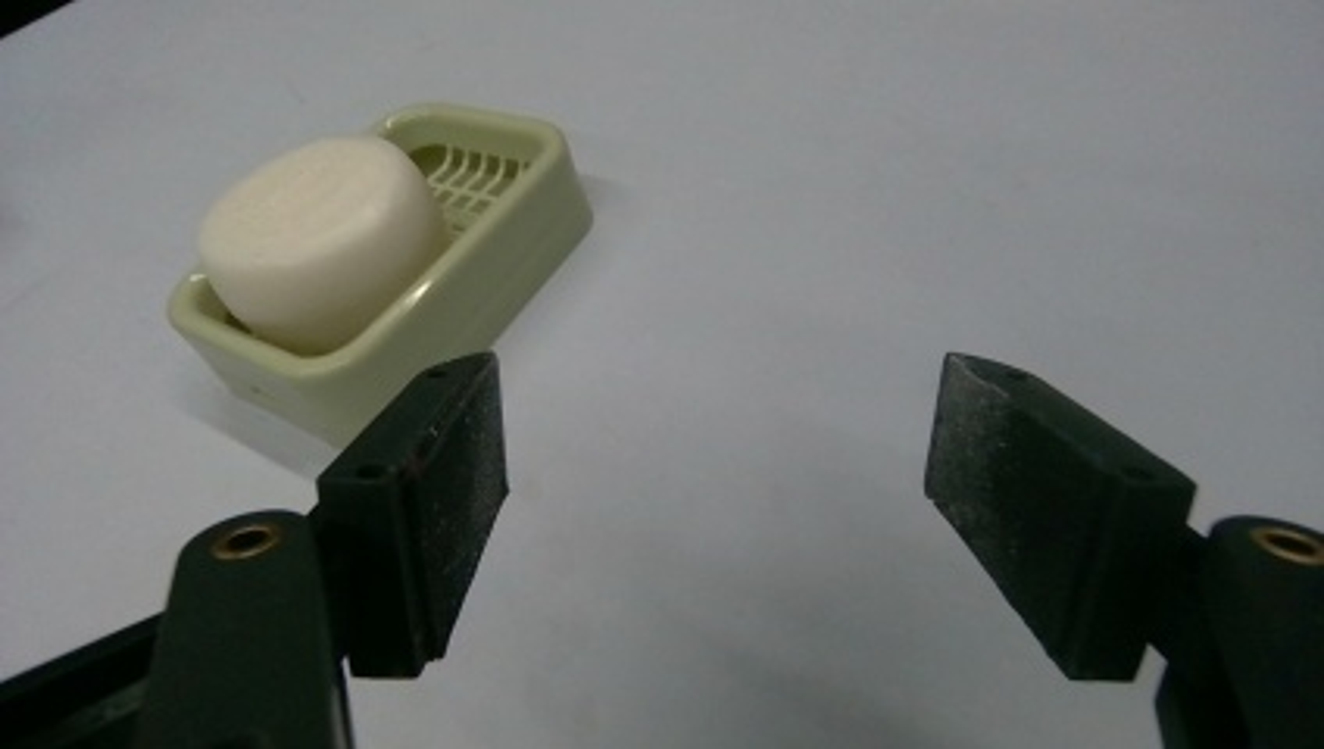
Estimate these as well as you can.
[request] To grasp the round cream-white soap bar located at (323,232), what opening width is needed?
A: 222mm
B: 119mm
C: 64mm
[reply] C: 64mm
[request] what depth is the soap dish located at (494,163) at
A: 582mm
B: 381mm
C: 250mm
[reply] C: 250mm
